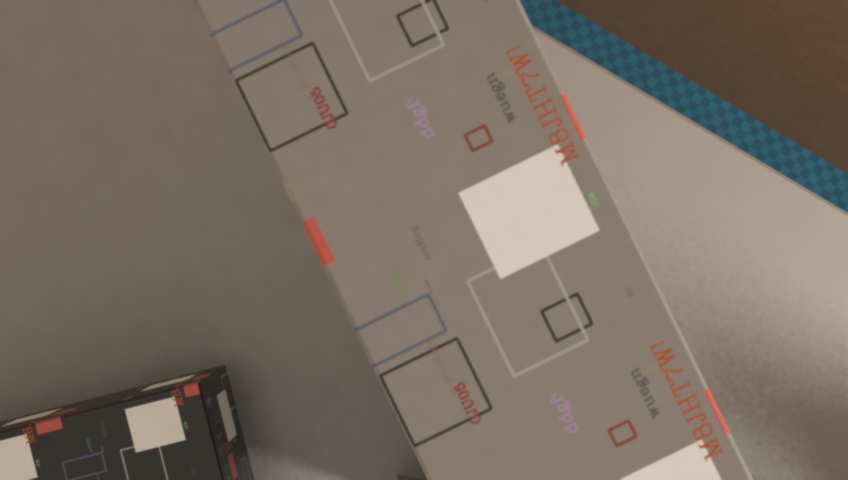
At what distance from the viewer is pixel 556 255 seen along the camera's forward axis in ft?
0.591

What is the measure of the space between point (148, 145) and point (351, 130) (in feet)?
1.076

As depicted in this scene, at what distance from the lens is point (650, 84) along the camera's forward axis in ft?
4.615

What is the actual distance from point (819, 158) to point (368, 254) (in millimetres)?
1356

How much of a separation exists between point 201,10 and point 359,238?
0.050 meters

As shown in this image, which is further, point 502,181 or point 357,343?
point 357,343

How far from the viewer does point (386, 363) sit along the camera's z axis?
180mm

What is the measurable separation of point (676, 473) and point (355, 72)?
0.302 ft

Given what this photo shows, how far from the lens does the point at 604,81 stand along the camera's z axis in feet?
1.588

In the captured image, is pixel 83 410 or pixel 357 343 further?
pixel 357 343

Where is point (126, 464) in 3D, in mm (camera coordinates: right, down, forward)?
(-126, 95, 427)

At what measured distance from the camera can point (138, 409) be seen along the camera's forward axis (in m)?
0.427

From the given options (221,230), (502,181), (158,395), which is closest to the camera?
(502,181)

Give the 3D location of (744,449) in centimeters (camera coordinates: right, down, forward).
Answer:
(15.5, 10.1, 48.5)

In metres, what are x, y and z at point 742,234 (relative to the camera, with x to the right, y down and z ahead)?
(0.154, -0.003, 0.484)

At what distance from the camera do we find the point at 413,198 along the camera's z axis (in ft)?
0.591

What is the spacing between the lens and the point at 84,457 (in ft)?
1.400

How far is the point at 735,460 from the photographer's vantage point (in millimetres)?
180

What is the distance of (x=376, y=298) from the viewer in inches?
7.09

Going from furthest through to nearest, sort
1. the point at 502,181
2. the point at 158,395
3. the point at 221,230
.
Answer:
1. the point at 221,230
2. the point at 158,395
3. the point at 502,181

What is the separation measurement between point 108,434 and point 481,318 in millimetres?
294
